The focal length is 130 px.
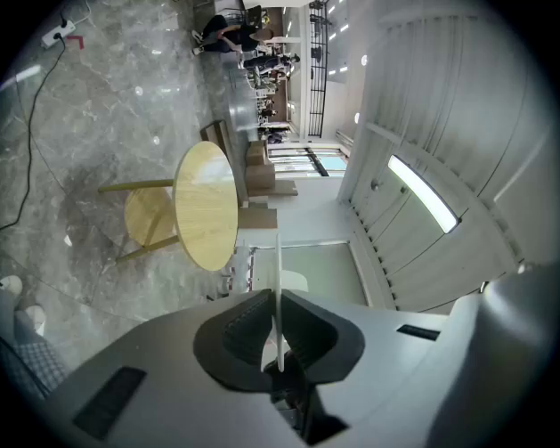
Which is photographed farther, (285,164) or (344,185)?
(285,164)

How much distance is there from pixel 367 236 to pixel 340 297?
127.9cm

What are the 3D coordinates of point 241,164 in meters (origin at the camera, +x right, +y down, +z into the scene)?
(-0.767, -1.208, 2.525)

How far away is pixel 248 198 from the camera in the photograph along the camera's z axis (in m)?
3.092

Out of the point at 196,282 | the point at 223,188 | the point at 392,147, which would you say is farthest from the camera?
the point at 392,147

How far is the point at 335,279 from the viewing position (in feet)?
7.329

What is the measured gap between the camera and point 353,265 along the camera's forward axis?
2366mm

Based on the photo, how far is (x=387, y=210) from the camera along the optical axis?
183.6 centimetres

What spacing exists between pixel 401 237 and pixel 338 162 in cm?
457.6

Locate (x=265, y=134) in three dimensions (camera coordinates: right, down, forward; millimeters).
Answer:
(-622, -4062, 5387)

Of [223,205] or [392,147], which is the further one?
[392,147]

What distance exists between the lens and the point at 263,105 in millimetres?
6388

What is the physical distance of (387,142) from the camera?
1582 millimetres

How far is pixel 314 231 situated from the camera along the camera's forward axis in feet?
8.885

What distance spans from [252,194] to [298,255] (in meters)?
1.718

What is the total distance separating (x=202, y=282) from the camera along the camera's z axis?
1396 mm

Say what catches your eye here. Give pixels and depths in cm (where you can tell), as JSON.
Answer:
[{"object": "plate", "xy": [277, 264]}, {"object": "table", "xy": [207, 215], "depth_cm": 48.0}]

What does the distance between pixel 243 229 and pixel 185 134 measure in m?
1.964
